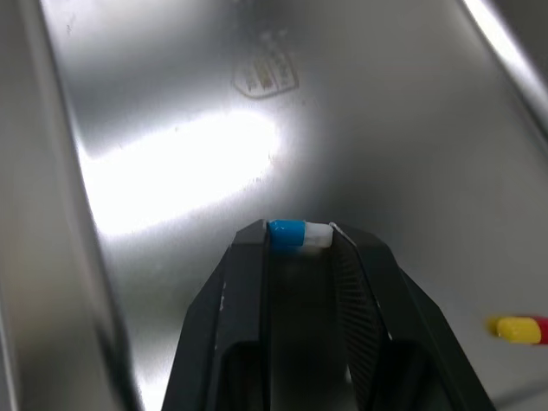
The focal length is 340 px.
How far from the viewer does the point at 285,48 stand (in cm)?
12.8

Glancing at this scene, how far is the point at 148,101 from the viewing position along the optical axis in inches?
4.73

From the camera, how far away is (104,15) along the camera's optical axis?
129 millimetres

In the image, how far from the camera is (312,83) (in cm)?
12.5

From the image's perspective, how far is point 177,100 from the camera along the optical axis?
121 mm

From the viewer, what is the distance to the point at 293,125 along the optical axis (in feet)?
0.40

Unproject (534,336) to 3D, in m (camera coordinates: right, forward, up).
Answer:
(0.076, 0.098, -0.038)

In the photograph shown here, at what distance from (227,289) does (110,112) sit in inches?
3.41

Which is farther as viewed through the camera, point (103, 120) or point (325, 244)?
point (103, 120)

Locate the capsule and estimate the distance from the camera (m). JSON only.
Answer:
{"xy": [299, 234], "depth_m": 0.093}

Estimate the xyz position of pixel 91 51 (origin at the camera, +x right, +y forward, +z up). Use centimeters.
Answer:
(-6.8, 12.5, 5.7)

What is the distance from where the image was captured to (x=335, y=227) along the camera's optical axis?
93mm

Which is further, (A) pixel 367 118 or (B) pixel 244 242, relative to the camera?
(A) pixel 367 118

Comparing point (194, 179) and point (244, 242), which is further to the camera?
point (194, 179)

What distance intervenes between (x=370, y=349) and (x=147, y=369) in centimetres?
7.0

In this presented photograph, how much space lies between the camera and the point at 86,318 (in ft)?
0.33

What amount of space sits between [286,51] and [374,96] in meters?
0.04

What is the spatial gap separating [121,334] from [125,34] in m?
0.11
